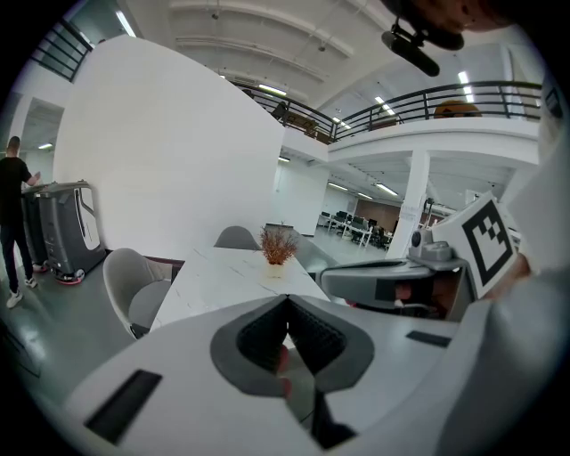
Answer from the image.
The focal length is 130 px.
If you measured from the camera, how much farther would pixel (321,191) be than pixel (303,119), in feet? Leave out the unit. 6
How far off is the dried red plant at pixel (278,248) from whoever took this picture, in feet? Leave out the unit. 2
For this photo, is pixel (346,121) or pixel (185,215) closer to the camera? pixel (185,215)
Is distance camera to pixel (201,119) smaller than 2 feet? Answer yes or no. no
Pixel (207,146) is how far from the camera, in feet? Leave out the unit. 4
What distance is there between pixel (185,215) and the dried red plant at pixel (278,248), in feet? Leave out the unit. 5
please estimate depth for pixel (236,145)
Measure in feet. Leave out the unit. 5
